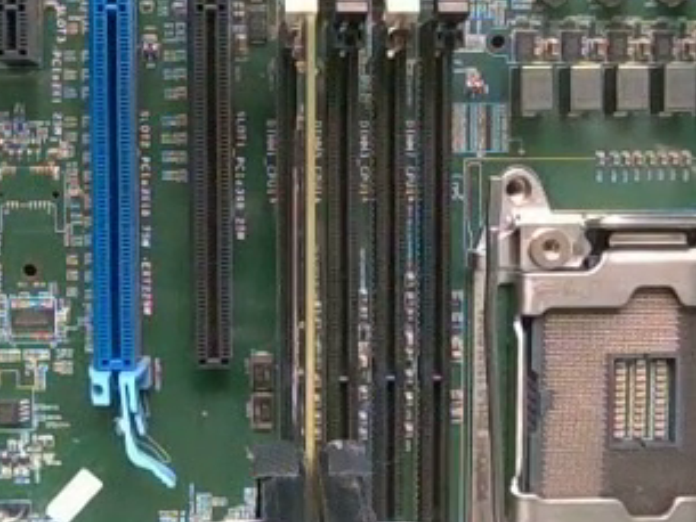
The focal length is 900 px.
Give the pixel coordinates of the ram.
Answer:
(309, 231)

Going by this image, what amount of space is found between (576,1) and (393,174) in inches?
2.20

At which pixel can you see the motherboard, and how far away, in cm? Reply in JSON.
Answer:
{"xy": [44, 162], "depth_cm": 18.9}

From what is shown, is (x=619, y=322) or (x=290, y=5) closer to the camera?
(x=290, y=5)

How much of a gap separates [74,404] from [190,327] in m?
0.031

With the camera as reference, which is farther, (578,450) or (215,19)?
(578,450)

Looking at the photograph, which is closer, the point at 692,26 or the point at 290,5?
the point at 290,5

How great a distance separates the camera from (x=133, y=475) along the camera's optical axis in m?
0.200

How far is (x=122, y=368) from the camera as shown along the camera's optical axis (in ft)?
0.612

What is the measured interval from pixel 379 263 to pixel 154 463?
6.4 centimetres

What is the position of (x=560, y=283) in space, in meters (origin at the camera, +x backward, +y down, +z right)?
(-0.202, 0.005, 0.045)

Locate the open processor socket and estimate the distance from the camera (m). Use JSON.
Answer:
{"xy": [637, 393], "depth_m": 0.210}

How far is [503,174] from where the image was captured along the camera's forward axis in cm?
20.3

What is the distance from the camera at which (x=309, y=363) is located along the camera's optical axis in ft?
0.609

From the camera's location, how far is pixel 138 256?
19.3 cm

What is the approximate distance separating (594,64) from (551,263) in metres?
0.044

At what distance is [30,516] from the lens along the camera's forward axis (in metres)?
0.197

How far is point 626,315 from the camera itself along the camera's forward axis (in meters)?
0.208

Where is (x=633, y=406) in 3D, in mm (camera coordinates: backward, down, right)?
(-211, 32, 63)

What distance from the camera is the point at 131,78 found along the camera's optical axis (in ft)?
0.602
